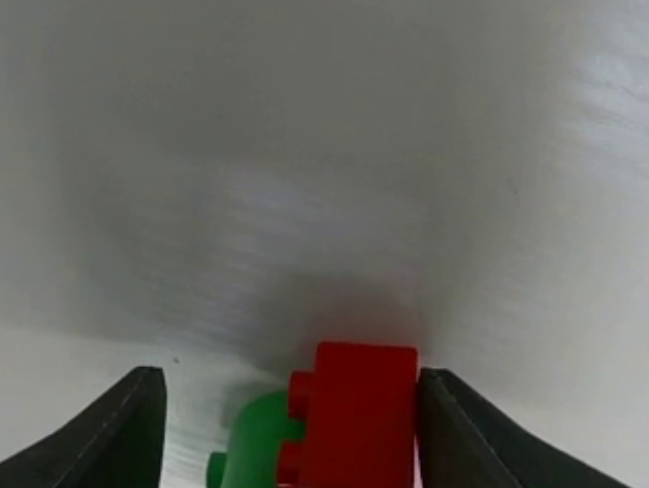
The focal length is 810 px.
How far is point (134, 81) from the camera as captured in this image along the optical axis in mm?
117

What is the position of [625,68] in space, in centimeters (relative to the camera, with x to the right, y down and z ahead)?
(4.0, -2.3, 10.8)

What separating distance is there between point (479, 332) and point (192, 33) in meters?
0.074

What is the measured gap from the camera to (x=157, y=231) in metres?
0.138

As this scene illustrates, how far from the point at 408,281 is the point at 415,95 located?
38 mm

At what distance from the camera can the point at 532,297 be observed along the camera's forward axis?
14.0 cm

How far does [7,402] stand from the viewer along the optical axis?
18.0 centimetres

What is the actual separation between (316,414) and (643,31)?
0.262 feet

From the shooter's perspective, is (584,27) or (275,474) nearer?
(584,27)

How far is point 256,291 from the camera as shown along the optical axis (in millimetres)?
146

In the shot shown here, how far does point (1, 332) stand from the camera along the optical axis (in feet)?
0.531

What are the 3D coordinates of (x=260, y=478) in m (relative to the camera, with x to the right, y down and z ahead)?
(-0.012, 0.044, 0.152)

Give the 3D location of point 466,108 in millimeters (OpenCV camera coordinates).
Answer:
(20, -19, 115)

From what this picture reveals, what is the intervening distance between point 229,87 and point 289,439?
72 millimetres

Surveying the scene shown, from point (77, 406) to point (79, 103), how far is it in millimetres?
84

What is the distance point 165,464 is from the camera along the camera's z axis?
19.2 centimetres

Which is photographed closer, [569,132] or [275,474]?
[569,132]

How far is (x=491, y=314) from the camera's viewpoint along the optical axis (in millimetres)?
144

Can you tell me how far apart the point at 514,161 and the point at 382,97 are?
0.073 feet

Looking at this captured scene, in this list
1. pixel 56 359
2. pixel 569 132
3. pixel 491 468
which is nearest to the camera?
pixel 491 468

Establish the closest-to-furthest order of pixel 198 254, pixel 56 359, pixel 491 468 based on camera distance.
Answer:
1. pixel 491 468
2. pixel 198 254
3. pixel 56 359

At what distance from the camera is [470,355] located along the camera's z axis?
15.2 cm

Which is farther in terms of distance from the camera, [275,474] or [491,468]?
[275,474]
